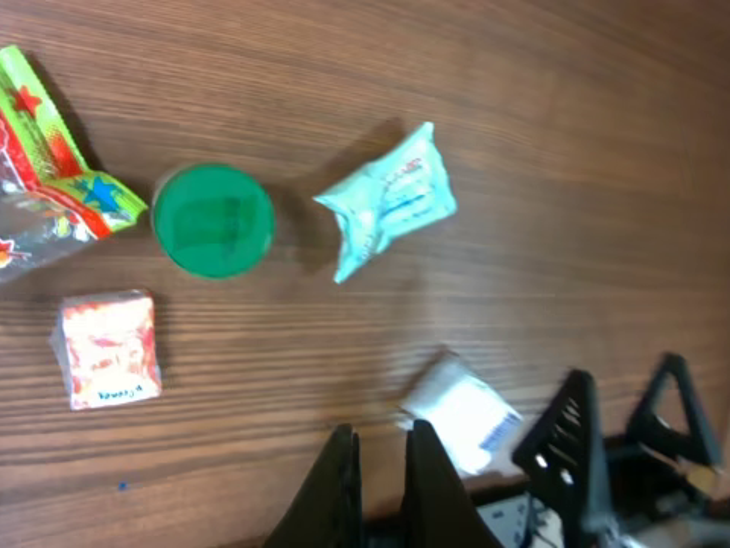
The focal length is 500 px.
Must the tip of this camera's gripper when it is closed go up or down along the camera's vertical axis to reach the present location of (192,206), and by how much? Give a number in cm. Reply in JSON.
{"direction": "up", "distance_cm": 7.2}

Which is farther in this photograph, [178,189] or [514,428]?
[514,428]

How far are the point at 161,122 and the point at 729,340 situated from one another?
0.77m

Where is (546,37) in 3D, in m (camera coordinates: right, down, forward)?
(0.170, -0.222, 0.453)

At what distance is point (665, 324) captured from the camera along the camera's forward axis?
0.61 metres

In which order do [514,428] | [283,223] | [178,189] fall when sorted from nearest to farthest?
1. [178,189]
2. [283,223]
3. [514,428]

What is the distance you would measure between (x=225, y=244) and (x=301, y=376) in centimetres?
16.8

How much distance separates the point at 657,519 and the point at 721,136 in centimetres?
50.1

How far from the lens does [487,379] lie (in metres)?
0.51

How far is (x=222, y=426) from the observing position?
404mm

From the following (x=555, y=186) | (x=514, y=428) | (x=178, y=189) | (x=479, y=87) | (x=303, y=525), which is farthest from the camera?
(x=514, y=428)

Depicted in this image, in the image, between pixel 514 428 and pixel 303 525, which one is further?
pixel 514 428

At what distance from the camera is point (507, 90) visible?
0.45m

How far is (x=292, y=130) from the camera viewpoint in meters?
0.38

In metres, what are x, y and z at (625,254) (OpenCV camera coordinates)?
(0.300, -0.022, 0.552)

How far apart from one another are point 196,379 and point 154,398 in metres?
0.03

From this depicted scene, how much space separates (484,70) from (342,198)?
0.19 meters

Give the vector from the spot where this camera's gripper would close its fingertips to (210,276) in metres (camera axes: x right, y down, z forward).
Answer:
(-0.094, -0.033, 0.200)

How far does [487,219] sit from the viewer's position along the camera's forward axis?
466 millimetres

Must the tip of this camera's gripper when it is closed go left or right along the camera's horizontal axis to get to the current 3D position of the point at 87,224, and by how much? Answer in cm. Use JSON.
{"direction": "left", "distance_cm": 15.6}

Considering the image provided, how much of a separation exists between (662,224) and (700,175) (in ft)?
0.27

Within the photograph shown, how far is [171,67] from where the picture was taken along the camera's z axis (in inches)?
13.35

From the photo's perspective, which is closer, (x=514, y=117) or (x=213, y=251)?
(x=213, y=251)

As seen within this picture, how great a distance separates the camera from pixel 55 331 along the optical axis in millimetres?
335

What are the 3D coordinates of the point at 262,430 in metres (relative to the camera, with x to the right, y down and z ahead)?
(-0.086, 0.131, 0.419)

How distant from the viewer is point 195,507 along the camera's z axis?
0.41m

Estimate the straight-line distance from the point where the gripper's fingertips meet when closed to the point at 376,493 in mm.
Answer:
424
